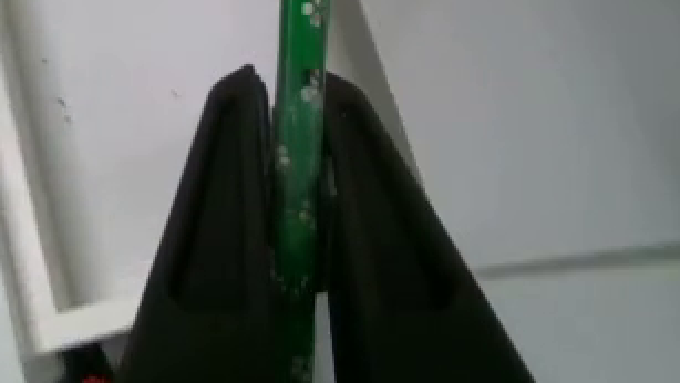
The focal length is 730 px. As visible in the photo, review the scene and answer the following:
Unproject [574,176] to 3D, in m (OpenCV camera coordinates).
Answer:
(0.087, -0.007, 0.287)

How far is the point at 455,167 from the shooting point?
37.0 cm

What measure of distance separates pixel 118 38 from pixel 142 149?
0.306 feet

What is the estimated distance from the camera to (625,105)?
0.821ft

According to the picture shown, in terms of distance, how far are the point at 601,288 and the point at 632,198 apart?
0.046 metres

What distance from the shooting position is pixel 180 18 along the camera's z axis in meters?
0.562

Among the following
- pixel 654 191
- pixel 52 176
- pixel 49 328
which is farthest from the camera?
pixel 52 176

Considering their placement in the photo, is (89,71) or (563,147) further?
(89,71)

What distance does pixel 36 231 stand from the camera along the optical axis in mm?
381

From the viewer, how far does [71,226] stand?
20.57 inches

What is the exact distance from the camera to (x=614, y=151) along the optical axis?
263 millimetres

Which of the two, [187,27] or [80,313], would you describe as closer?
[80,313]

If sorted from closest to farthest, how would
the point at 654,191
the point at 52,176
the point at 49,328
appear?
the point at 654,191, the point at 49,328, the point at 52,176

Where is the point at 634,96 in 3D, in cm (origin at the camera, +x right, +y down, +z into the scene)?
(9.3, -3.1, 24.5)

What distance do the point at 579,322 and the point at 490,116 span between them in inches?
3.60

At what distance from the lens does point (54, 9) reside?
0.541 meters

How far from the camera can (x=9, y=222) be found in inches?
14.78

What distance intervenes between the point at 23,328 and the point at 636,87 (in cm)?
30.0

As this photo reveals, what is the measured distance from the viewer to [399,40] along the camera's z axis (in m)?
0.387

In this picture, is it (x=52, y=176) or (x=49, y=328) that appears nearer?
(x=49, y=328)

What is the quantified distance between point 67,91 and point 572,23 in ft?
1.321

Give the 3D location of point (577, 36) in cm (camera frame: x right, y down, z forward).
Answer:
(8.2, -5.5, 26.2)

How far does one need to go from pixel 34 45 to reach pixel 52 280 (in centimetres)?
23.7
